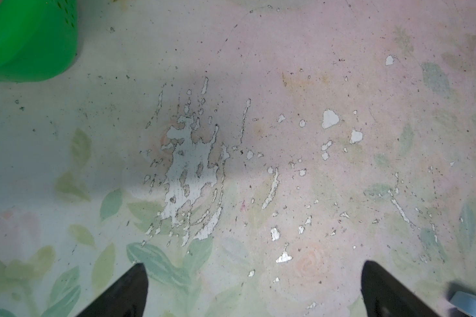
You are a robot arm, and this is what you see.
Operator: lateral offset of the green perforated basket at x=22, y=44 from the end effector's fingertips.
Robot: left 11.6 centimeters
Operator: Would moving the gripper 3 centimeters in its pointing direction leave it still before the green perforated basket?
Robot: yes
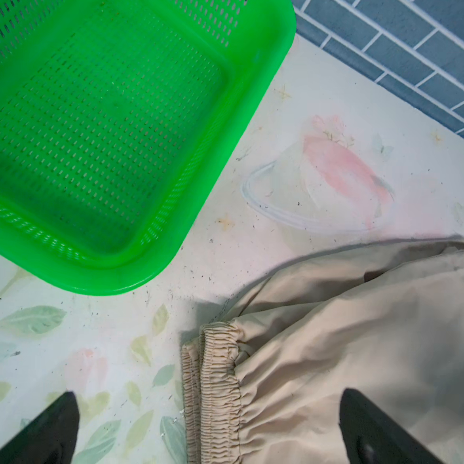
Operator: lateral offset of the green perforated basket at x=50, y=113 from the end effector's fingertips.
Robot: left 16.9 centimeters
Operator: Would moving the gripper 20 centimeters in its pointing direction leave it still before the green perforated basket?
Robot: yes
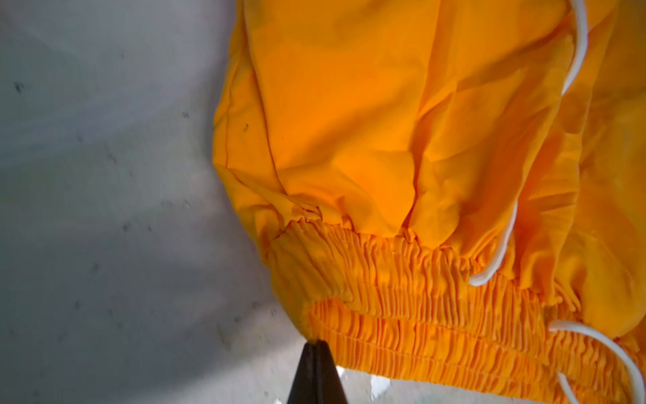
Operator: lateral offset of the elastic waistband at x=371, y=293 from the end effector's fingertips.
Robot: right 3.3 centimeters
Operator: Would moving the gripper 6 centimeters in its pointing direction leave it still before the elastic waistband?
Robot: no
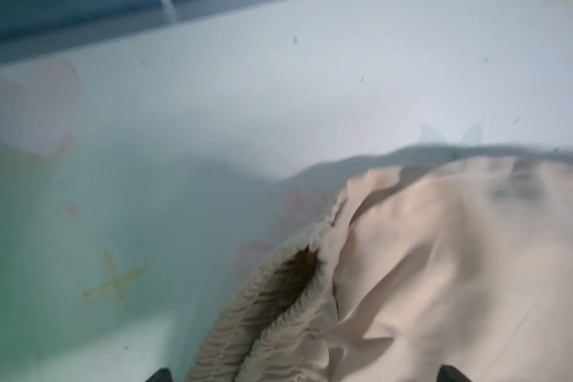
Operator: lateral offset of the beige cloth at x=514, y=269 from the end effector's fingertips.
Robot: right 12.8 centimeters
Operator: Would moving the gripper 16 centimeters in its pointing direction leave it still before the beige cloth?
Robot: no
